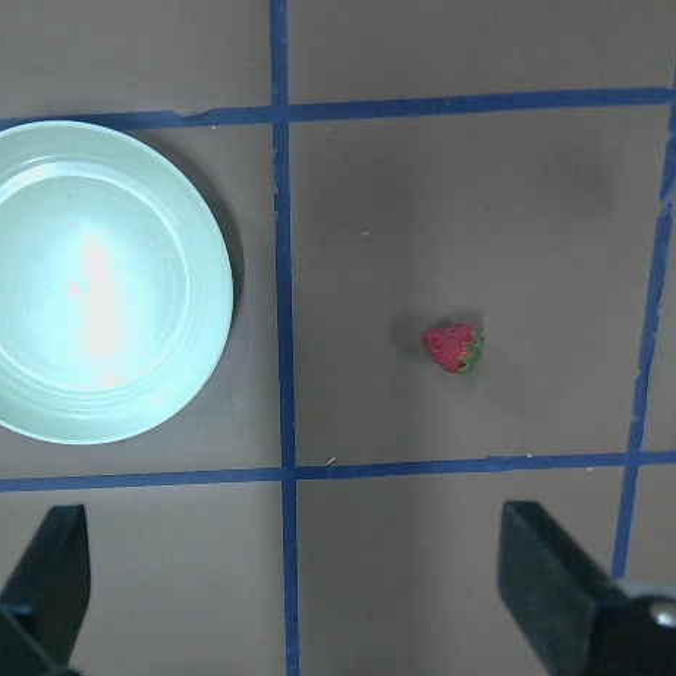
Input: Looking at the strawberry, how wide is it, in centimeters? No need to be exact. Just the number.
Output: 3
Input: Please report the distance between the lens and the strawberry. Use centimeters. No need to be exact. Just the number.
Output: 43
